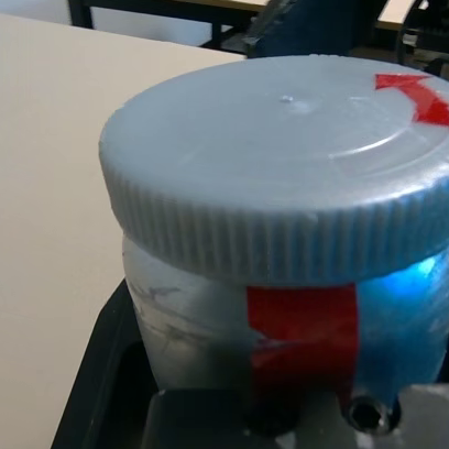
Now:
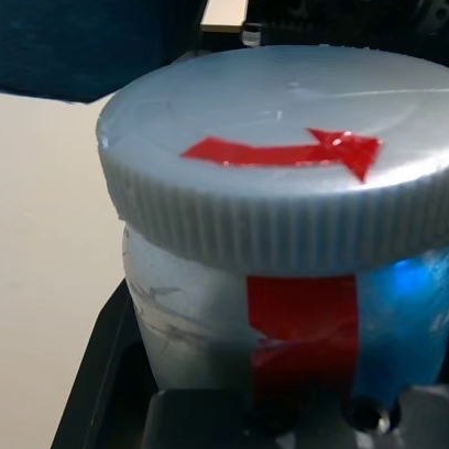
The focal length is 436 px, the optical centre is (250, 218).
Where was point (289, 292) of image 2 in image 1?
moved
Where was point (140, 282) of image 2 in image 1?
on the gripper
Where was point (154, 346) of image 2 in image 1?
on the gripper
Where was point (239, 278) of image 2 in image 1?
moved
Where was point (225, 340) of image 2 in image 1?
on the gripper
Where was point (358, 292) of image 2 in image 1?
on the gripper
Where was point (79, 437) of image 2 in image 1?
on the gripper
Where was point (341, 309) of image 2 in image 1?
on the gripper
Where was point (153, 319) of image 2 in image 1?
on the gripper
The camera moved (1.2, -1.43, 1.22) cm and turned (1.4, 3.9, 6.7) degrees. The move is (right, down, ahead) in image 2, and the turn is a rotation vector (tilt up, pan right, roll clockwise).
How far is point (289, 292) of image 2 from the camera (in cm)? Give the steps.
In image 1: it moved, so can't triangulate
Depth: about 6.3 cm
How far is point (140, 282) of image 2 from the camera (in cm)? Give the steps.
In image 1: it moves with the camera, so can't triangulate
Depth: about 7.3 cm
